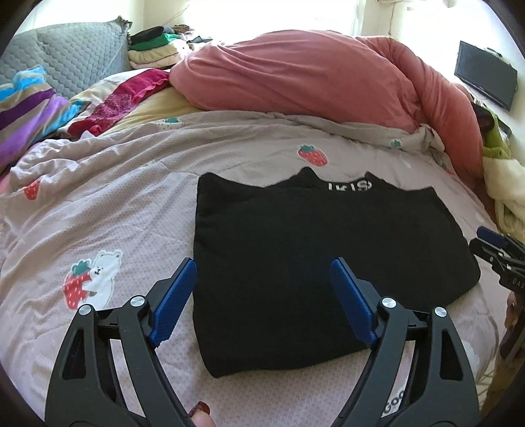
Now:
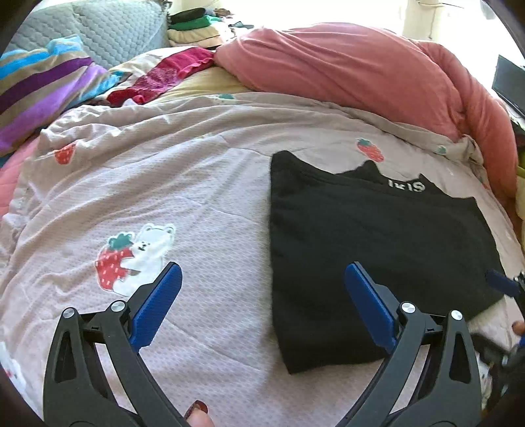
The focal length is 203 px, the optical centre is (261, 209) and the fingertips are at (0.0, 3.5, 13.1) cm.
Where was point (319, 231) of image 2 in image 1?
[239, 246]
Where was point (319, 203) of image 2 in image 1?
[243, 218]
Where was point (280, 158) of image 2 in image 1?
[204, 180]
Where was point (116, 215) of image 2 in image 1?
[76, 245]
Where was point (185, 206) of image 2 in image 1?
[130, 232]
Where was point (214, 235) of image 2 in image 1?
[151, 257]
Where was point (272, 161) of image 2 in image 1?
[198, 184]
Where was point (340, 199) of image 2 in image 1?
[267, 212]
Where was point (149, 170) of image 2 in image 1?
[100, 202]
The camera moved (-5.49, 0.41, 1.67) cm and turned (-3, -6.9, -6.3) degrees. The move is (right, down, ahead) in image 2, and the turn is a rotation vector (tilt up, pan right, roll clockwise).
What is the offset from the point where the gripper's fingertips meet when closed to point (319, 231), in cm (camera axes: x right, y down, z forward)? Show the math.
In image 1: (239, 246)
Lens distortion: small
With the camera's turn undone = (239, 246) rotated by (3, 6.9, 6.3) degrees = (260, 234)
Shift in x = 260 − 319 = -59 px
Pixels from centre = 260 − 261 = -1 px
Depth = (focal length × move right − pixels from centre × move ahead) ÷ shift = (203 × (-5.49) − (-1) × 1.67) ÷ (-59) = (-1114.47 − (-1.67)) ÷ (-59) = -1112.8 ÷ (-59) = 18.9 cm
Right of the camera = (x − centre x) × depth ÷ focal length = (319 − 261) × 18.9 ÷ 203 = 5.4 cm
Down from the camera = (y − centre y) × depth ÷ focal length = (231 − 209) × 18.9 ÷ 203 = 2.0 cm
Offset = (right, down, depth) − fingertips = (5.4, 2.0, 18.9) − (0.0, 3.5, 13.1) = (5.4, -1.5, 5.8) cm
Is that point where the fingertips would close? no
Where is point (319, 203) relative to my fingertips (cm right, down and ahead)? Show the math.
In image 1: (243, 218)
Lens distortion: small
With the camera's turn undone = (243, 218) rotated by (3, 6.9, 6.3) degrees = (267, 207)
Shift in x = 267 − 319 = -52 px
Pixels from centre = 267 − 261 = 6 px
Depth = (focal length × move right − pixels from centre × move ahead) ÷ shift = (203 × (-5.49) − 6 × 1.67) ÷ (-52) = (-1114.47 − 10.02) ÷ (-52) = -1124.49 ÷ (-52) = 21.6 cm
Right of the camera ≈ 6.3 cm
Down from the camera ≈ -0.7 cm
Offset = (right, down, depth) − fingertips = (6.3, -0.7, 21.6) − (0.0, 3.5, 13.1) = (6.3, -4.2, 8.5) cm
Is that point where the fingertips would close? no
